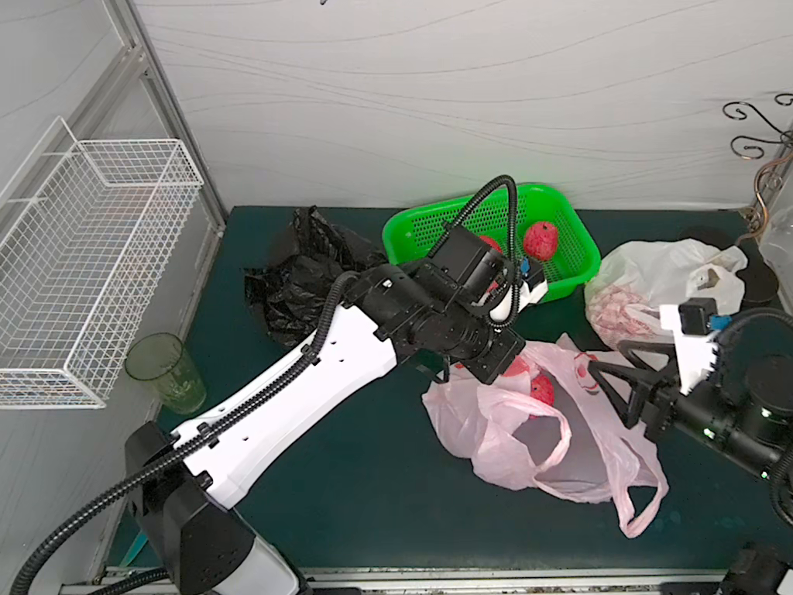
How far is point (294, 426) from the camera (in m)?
0.460
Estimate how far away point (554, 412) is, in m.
0.631
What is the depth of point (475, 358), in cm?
63.9
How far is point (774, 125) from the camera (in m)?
0.936
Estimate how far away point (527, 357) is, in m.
0.736
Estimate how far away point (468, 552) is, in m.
0.804
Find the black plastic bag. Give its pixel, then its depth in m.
(313, 263), 0.976 m
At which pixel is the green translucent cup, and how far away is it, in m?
(156, 358), 0.858 m
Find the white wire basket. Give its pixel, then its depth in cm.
(44, 294), 70.4 cm
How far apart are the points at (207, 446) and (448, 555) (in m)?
0.491
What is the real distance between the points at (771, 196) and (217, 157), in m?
1.167
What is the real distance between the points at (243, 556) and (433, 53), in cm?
80.0
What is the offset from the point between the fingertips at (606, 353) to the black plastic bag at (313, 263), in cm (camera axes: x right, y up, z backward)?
-42.7, 10.6, -32.6
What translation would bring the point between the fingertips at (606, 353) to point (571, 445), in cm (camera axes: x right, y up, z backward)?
-4.9, -9.1, 4.6
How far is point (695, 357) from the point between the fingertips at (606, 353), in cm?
11.8
